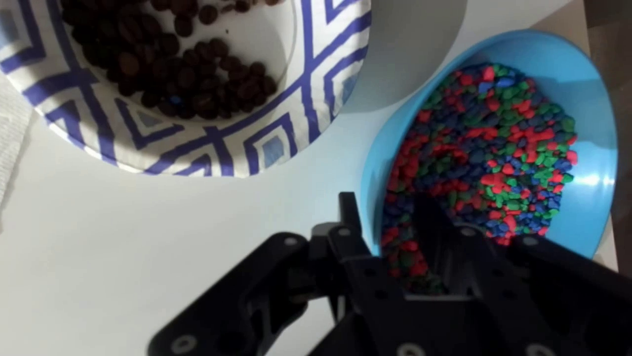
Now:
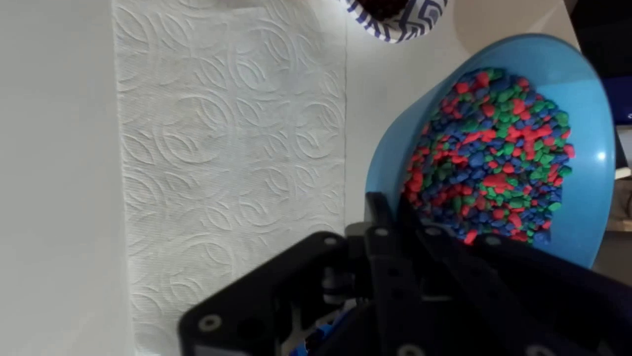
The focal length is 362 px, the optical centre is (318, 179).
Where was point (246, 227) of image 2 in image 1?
out of view
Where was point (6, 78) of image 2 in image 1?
out of view
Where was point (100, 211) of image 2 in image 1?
out of view
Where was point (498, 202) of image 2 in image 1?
moved
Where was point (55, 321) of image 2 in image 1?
out of view
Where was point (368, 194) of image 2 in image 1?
moved
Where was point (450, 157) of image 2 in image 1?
moved
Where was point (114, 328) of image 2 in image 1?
out of view
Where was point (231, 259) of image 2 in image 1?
out of view
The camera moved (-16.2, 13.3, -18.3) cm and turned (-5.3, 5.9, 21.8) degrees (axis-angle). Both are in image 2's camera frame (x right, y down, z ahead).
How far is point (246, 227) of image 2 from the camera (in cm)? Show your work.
Same point in image 1: out of view, so can't triangulate
Depth ≈ 28.3 cm
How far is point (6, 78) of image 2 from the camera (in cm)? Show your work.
Same point in image 1: out of view, so can't triangulate
Depth ≈ 20.0 cm
